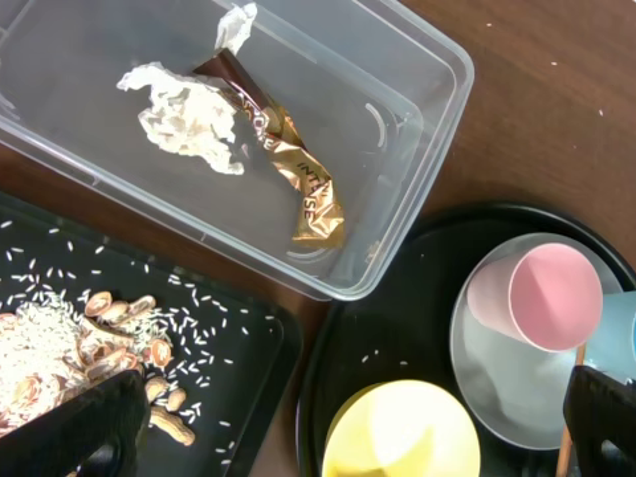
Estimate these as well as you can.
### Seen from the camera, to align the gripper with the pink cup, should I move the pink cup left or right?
Left.

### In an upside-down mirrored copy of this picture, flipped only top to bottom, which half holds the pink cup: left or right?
Right.

